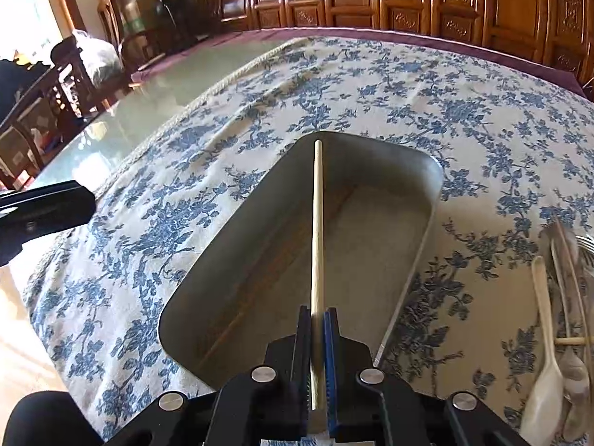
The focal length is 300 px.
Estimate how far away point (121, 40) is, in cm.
112.6
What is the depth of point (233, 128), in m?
0.365
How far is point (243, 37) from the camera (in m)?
1.170
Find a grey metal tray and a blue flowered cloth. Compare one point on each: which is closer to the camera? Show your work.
Grey metal tray: pixel (242, 293), depth ≈ 21.9 cm
Blue flowered cloth: pixel (525, 152), depth ≈ 27.9 cm
Depths: 21.9 < 27.9
Closer: grey metal tray
